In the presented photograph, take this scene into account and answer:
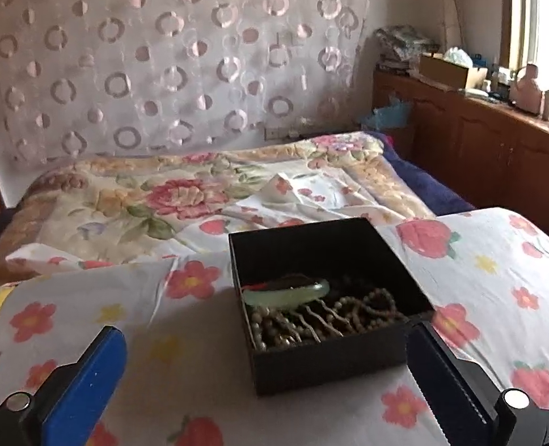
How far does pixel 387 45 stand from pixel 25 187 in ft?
8.03

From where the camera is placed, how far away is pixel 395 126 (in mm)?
1802

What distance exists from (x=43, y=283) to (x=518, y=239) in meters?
0.58

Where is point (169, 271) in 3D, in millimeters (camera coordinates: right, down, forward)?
(-105, 48, 339)

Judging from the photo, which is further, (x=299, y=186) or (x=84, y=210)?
(x=299, y=186)

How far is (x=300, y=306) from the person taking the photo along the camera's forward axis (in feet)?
0.84

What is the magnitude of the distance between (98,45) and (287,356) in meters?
1.96

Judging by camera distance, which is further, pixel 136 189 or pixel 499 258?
pixel 136 189

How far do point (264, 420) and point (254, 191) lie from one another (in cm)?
89.9

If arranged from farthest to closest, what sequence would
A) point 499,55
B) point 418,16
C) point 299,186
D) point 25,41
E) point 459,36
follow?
point 418,16, point 459,36, point 499,55, point 25,41, point 299,186

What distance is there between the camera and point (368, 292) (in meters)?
0.29

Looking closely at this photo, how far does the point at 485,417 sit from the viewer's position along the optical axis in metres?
0.06

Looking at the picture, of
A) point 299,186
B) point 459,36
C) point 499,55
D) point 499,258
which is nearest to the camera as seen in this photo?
point 499,258

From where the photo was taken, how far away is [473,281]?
317 mm

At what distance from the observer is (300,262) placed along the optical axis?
31.2 cm

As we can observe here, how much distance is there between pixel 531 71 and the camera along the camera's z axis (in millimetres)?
1184

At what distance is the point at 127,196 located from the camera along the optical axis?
3.384ft

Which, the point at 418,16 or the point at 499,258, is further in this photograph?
the point at 418,16

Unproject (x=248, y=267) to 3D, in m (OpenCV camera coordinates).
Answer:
(-0.022, 0.039, 0.303)

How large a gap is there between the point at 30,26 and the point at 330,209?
1857 mm

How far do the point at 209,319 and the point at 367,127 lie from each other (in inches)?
70.58

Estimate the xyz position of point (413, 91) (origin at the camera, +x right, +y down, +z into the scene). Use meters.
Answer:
(0.793, -0.752, 1.785)

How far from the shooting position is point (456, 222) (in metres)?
0.41
